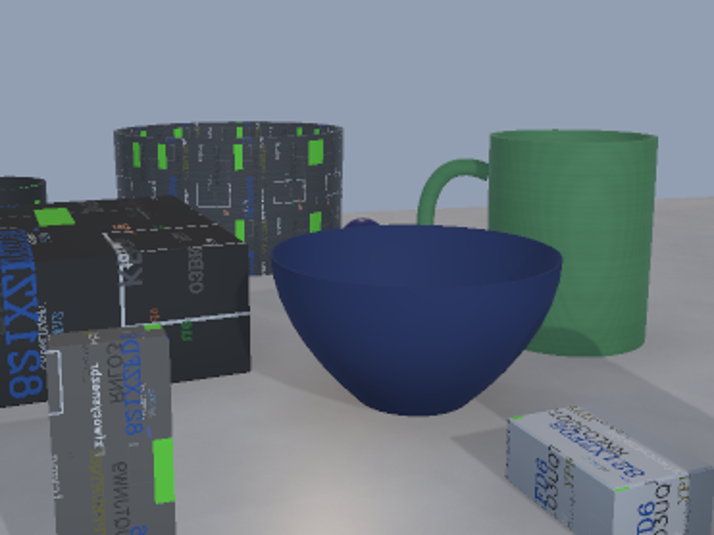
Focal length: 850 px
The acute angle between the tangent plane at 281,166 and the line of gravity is 1°.
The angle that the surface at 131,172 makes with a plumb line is 1°.
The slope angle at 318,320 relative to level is 70°.
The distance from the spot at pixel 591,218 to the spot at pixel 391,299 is 15.3 centimeters.
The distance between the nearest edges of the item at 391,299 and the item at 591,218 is 2.3 centimeters.
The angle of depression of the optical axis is 14°.
